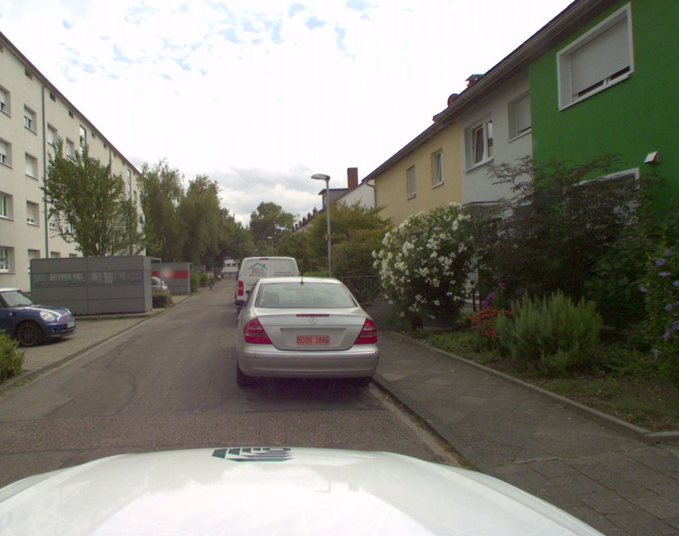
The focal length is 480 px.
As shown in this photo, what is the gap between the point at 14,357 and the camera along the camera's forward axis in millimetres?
6414

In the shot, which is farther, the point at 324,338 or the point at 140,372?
the point at 140,372

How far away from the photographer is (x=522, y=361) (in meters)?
6.77

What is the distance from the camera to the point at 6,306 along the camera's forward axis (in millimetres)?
10349

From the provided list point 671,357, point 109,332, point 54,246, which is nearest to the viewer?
point 671,357

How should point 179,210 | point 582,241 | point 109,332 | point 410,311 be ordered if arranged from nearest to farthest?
point 582,241 < point 410,311 < point 109,332 < point 179,210

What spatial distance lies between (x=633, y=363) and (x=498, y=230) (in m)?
2.70

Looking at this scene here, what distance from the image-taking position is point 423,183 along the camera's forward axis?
62.3 feet

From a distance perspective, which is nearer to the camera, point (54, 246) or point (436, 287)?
point (436, 287)

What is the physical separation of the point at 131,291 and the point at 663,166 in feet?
53.4

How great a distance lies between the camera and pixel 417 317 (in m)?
11.4

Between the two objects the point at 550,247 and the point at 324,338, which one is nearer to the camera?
the point at 324,338

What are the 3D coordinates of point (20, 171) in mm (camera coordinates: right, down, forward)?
(-17923, -5351, 23928)

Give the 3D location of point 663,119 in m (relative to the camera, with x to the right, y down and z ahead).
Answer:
(4.72, -2.22, 8.39)

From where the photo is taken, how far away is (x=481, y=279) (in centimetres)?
878

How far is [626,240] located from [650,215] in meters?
1.48

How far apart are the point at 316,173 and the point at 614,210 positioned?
8.93m

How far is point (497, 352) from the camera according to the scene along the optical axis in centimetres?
769

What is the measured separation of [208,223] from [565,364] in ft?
149

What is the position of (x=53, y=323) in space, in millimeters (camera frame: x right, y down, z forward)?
(-6893, 1338, 10441)

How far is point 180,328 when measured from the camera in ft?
42.0

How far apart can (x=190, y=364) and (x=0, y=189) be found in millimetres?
21173

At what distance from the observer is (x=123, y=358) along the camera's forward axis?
8.24 m
